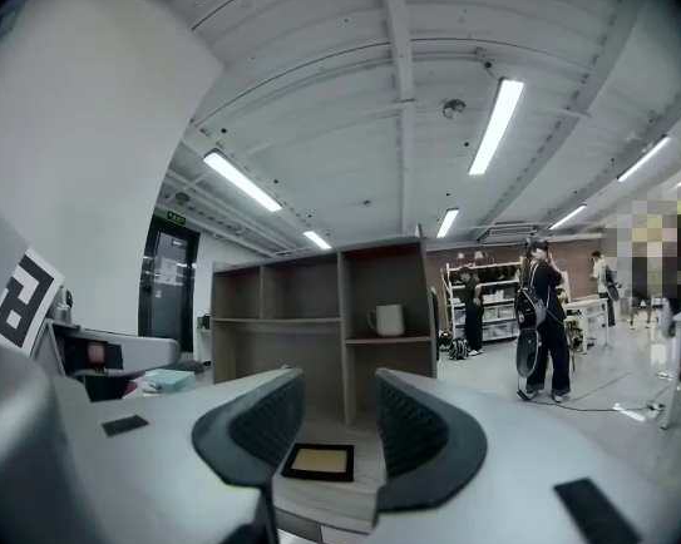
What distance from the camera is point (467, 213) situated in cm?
339.9

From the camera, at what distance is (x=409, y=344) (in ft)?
1.954

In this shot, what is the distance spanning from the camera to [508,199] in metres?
2.622

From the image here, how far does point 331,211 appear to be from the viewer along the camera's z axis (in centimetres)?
339.2

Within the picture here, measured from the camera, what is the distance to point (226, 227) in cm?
352.9

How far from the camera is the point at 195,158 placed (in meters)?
1.759

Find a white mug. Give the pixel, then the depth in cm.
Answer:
(389, 320), 53.1 cm

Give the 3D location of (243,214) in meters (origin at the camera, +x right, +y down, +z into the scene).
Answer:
(-1.732, -1.032, 3.122)

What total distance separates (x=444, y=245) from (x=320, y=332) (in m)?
4.447

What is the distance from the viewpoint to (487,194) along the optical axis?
9.022ft

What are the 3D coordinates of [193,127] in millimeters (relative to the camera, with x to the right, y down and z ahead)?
(-1481, -1479, 1354)

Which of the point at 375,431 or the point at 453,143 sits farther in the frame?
the point at 453,143

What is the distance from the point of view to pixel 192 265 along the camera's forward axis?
10.203 ft

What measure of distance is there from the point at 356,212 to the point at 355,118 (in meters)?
1.893

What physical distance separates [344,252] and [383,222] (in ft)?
11.517

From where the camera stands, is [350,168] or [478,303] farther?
[478,303]

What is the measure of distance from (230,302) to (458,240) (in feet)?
15.742

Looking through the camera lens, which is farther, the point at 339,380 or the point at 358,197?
the point at 358,197
